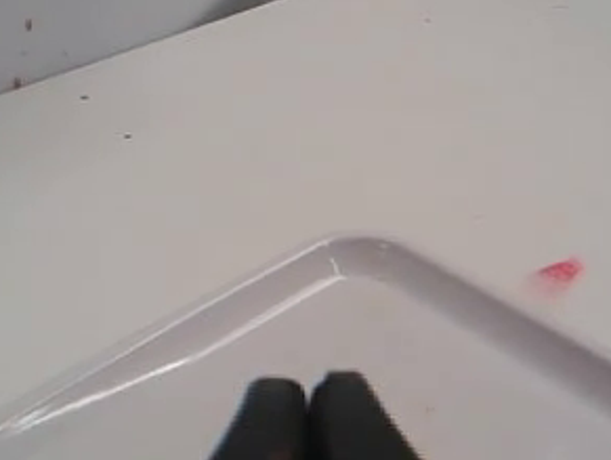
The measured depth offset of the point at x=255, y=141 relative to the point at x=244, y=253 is 7.9 centimeters.
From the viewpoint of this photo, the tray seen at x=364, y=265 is 39.8 centimeters away.
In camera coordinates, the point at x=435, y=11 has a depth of 61.3 centimeters.
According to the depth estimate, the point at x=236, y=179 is 46.4 centimeters from the camera.
